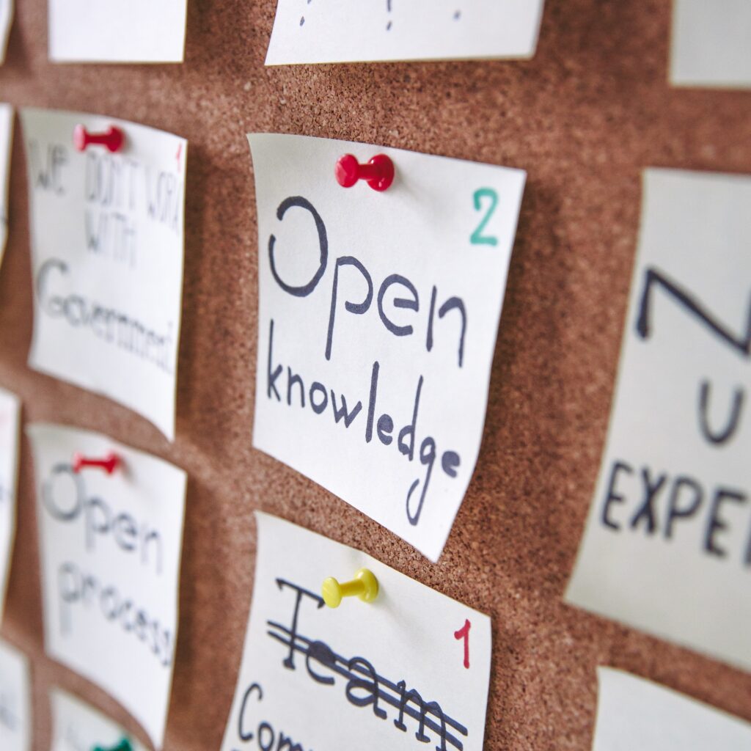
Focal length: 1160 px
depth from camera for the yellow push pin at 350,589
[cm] Roughly 25.7 cm.
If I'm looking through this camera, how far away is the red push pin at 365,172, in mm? Roughly 239 mm.
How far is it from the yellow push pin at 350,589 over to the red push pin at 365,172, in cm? Roughly 9.1 cm.
